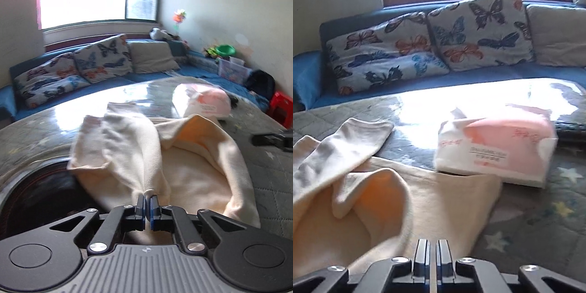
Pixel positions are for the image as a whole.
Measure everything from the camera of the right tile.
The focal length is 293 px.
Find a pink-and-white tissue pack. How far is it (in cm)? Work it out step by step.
Position in the image: (494, 151)
Opposite edges: (439, 131), (553, 150)
Size in the image = sqrt((553 - 439)^2 + (150 - 131)^2) = 116 px
Actual size ≈ 11.8 cm
Distance = focal length * actual size / size in the image = 293 * 11.8 / 116 = 29.8 cm
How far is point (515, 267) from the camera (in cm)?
22.2
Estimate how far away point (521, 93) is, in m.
0.485
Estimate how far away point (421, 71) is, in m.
1.494
